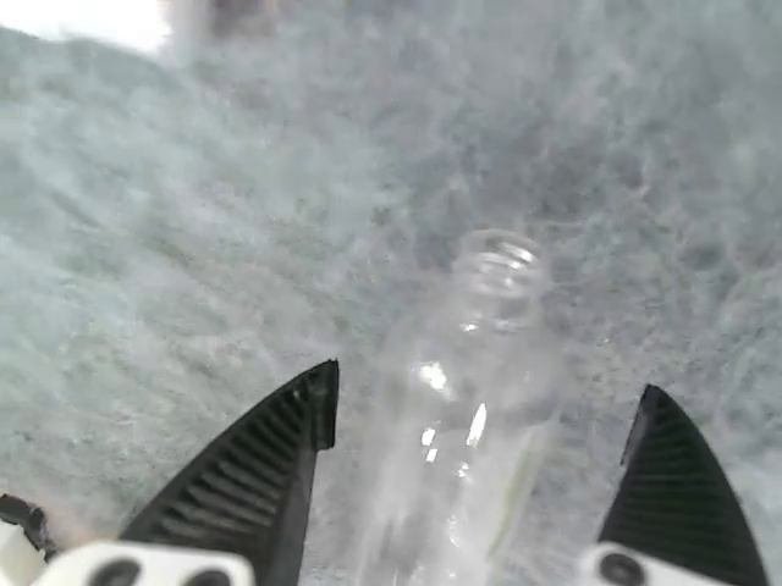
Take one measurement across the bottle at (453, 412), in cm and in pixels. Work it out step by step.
Actual size ≈ 5.0 cm
Edge pixels: (378, 399), (553, 430)
Apparent size = √((553 − 378)² + (430 − 399)²) = 178 px
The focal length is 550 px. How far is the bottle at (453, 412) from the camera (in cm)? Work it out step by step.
Depth = focal length × actual size / apparent size = 550 × 5.0 / 178 = 15.4 cm
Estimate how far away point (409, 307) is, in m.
0.142
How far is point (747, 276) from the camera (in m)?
0.128
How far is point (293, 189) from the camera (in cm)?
13.1
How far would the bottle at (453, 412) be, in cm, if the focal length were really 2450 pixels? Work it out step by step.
Depth = focal length × actual size / apparent size = 2450 × 5.0 / 178 = 68.8 cm
